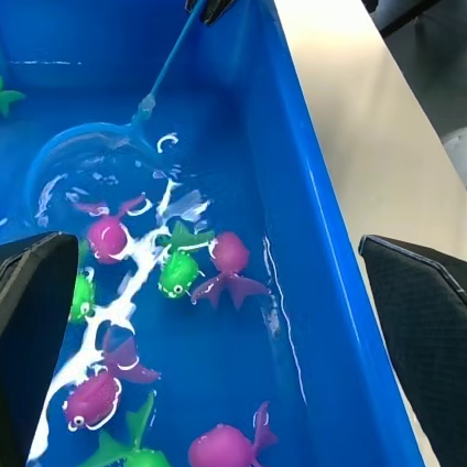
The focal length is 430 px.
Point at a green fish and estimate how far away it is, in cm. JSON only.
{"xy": [181, 269], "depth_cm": 19.3}
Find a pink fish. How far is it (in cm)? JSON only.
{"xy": [220, 455], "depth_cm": 15.2}
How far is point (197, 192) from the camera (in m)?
0.230
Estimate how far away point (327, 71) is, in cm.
33.8
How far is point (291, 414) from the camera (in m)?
0.176
